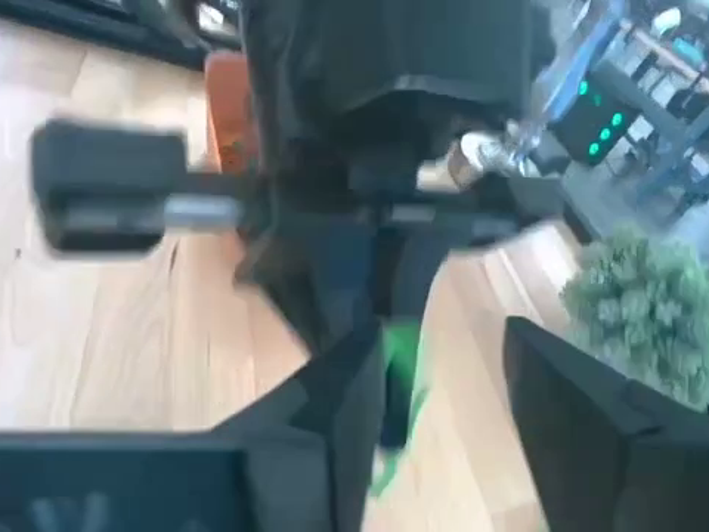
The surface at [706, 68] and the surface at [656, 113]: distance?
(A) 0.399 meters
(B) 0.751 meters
(A)
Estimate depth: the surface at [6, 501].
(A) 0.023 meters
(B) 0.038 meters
(B)
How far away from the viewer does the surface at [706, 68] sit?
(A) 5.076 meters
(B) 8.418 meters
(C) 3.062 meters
(C)
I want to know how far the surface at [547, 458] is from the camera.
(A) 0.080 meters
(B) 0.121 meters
(A)
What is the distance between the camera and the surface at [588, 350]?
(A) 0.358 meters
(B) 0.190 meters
(A)
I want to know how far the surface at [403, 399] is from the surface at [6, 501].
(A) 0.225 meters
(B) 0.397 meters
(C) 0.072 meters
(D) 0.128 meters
(D)
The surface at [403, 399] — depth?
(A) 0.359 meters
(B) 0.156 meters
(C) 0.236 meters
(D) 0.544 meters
(B)
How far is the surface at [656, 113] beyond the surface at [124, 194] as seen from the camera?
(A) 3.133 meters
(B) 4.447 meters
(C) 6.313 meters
(A)
